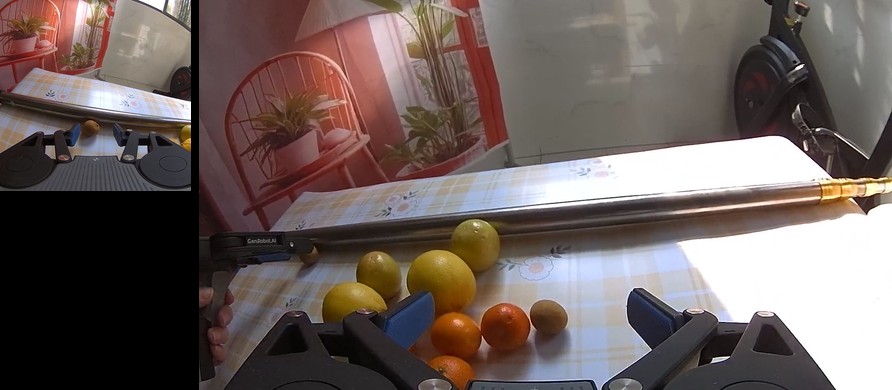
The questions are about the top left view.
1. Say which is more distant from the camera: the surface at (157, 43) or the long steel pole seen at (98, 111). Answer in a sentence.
From the camera's viewpoint, the farther of the surface at (157, 43) and the long steel pole seen at (98, 111) is the surface at (157, 43).
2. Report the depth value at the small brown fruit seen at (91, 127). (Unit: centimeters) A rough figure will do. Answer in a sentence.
The z-distance from the camera to the small brown fruit seen at (91, 127) is 18 centimeters.
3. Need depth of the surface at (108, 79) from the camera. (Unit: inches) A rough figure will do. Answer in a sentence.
Along the camera's viewing axis, the surface at (108, 79) is 52 inches out.
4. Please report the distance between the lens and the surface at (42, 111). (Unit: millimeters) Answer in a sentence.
The surface at (42, 111) sits 193 millimeters from the camera.
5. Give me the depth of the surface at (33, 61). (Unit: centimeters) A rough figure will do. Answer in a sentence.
The surface at (33, 61) has a depth from the camera of 56 centimeters.
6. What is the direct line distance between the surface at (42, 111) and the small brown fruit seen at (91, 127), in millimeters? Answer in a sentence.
The small brown fruit seen at (91, 127) lies at a distance from the surface at (42, 111) of about 99 millimeters.
